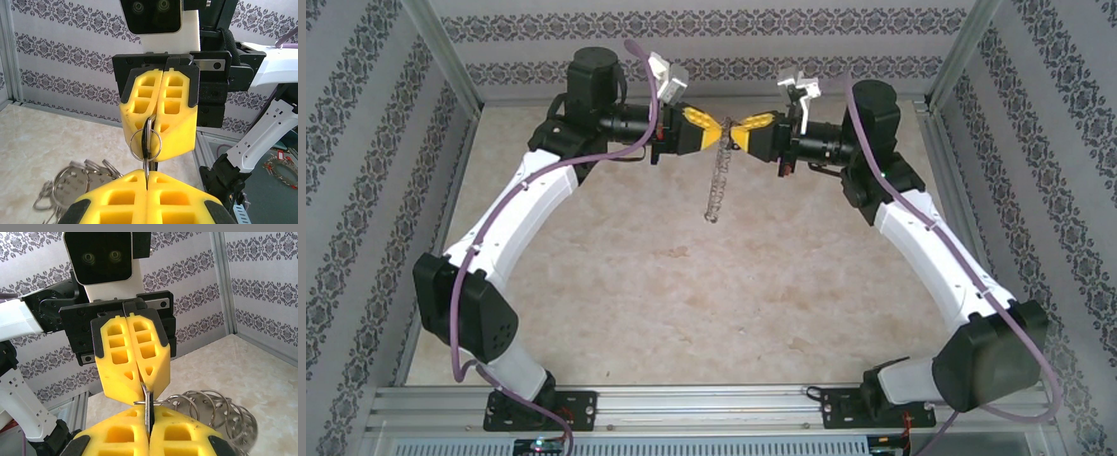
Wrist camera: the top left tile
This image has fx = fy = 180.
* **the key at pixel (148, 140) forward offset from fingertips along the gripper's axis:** 15 millimetres
